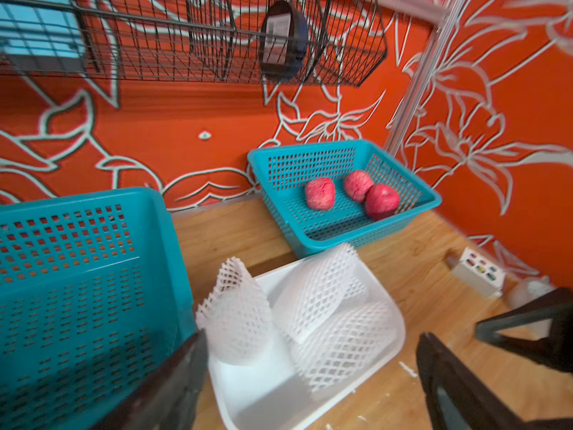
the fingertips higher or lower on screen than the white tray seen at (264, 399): higher
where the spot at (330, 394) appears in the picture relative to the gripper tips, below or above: below
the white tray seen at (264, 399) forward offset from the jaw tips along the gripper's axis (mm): 96
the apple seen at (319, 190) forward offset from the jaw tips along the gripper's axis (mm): 416
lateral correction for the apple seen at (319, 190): right
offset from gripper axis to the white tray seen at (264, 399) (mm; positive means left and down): (+57, +229)
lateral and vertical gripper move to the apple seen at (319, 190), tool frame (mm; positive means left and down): (-15, +114)
